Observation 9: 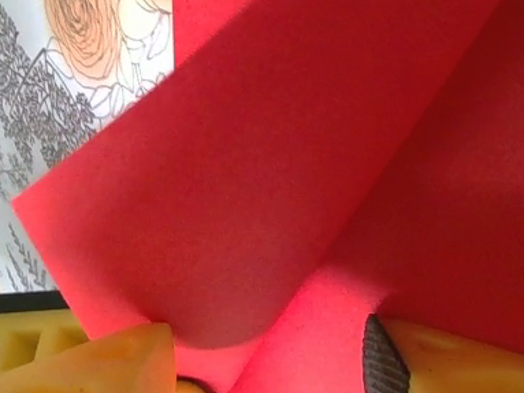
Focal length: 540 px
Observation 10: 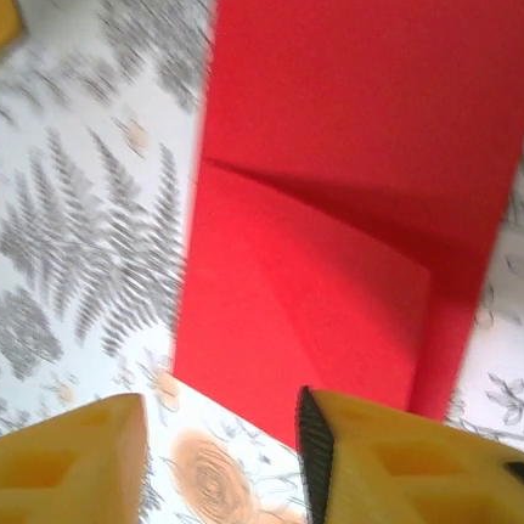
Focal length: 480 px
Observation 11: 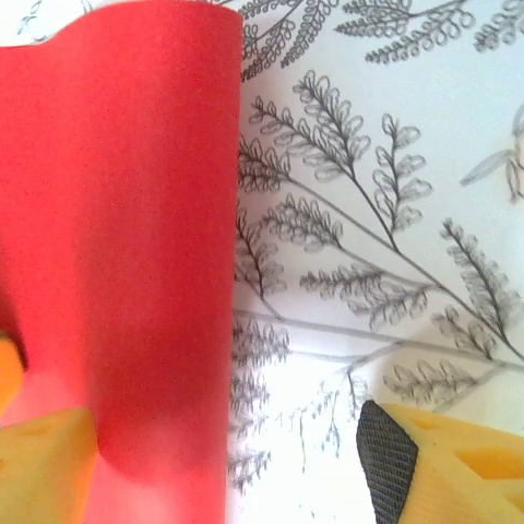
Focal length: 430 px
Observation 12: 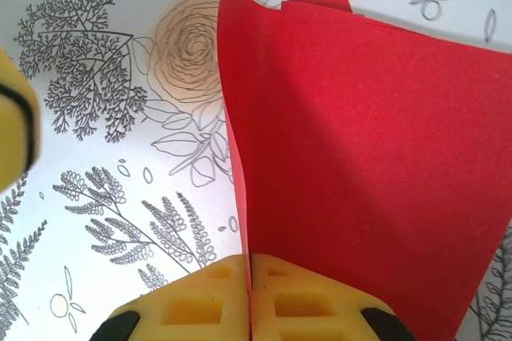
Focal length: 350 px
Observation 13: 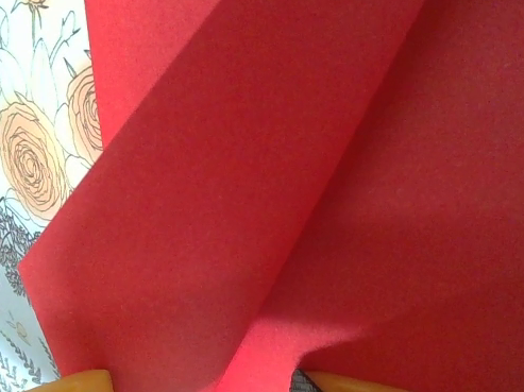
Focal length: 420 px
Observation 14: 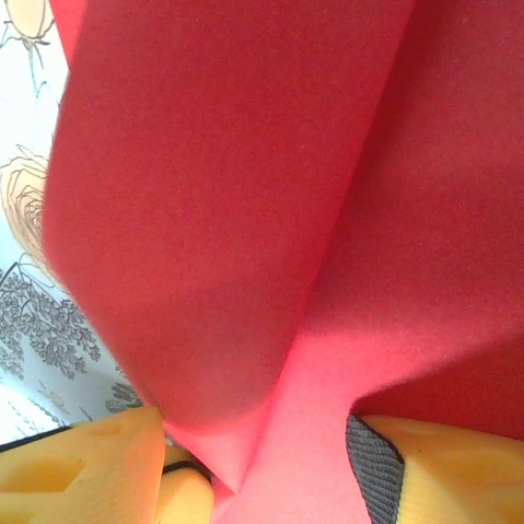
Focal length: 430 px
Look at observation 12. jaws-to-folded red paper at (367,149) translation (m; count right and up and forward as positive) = (0.03, 0.03, 0.01)
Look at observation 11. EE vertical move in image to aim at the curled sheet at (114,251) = up
